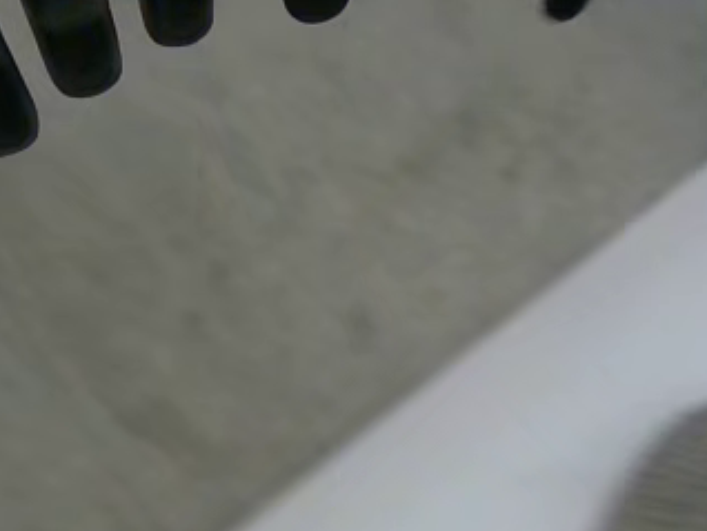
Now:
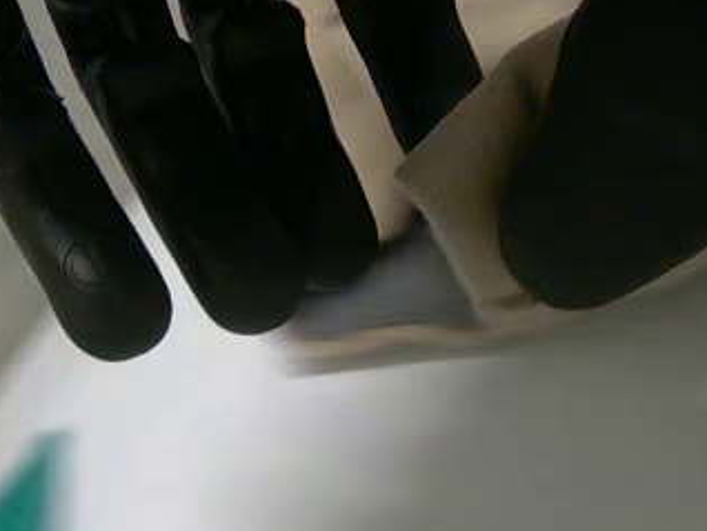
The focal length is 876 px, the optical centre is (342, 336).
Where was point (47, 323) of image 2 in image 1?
out of view
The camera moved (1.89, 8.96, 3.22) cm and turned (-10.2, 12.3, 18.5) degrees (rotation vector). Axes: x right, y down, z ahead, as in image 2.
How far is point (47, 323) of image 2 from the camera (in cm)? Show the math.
In image 1: out of view, so can't triangulate
Depth ≈ 59.8 cm
